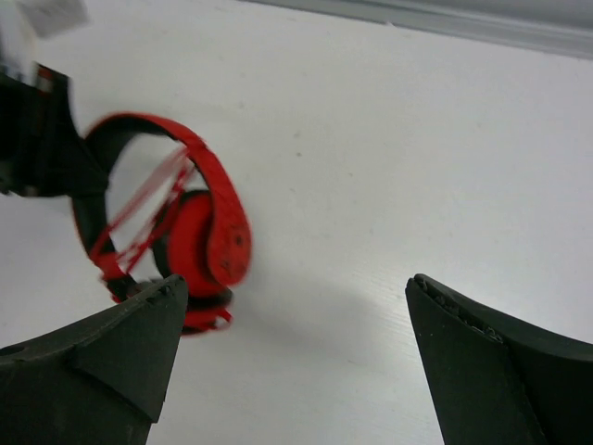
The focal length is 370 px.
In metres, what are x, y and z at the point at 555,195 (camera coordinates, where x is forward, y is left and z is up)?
(0.401, -0.283, 0.036)

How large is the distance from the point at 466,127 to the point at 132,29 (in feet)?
1.621

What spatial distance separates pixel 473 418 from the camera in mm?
93

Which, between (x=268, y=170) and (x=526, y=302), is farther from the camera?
(x=268, y=170)

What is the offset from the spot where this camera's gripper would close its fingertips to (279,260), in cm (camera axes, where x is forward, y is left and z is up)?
(27.9, 2.5, -1.6)

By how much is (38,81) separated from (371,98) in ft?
1.141

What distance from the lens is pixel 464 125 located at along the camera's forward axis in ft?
1.421

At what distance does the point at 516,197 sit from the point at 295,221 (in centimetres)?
25.4

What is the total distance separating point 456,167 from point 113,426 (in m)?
0.422

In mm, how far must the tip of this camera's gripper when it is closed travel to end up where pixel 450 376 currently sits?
66

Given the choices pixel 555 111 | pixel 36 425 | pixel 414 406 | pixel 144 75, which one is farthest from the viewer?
pixel 144 75

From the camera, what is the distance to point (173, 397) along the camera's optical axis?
409mm

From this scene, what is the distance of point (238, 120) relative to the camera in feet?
1.561

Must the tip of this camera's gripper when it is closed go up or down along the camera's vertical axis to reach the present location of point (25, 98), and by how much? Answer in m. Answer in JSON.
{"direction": "up", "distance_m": 0.111}

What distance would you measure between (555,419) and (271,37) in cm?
53.2

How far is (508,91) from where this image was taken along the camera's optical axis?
0.437 metres

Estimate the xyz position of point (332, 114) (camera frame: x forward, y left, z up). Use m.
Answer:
(0.459, -0.038, 0.143)

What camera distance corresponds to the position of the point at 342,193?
0.435 meters

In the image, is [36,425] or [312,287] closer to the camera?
[36,425]

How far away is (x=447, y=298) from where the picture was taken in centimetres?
11.0

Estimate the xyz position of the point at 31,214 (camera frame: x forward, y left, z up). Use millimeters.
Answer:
(488, 370, 17)

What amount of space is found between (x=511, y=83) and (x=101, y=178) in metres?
0.472

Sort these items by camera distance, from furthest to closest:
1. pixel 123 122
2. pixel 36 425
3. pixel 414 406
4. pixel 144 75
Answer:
pixel 144 75
pixel 414 406
pixel 123 122
pixel 36 425

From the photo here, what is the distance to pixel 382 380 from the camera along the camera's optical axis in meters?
0.383

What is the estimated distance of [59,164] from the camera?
0.286 metres

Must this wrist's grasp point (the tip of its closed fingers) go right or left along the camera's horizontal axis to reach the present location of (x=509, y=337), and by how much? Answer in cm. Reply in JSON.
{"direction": "right", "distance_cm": 4.8}

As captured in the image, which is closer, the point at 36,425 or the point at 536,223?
the point at 36,425
